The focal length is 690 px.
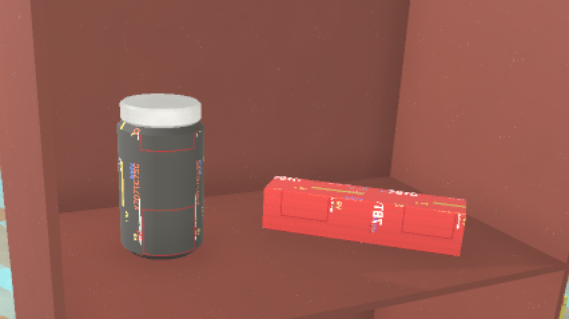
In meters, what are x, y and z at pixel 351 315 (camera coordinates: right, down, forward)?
(0.086, 0.200, 0.876)

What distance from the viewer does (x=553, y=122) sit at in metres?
0.620

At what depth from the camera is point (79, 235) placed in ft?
2.019

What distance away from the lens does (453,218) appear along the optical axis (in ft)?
1.995

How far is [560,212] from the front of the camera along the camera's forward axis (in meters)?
0.618

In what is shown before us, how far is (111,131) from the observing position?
26.33 inches

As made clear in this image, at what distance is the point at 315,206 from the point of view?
0.636 m

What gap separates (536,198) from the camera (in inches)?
25.25

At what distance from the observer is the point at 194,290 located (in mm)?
525

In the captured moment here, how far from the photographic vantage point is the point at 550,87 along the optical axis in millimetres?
621
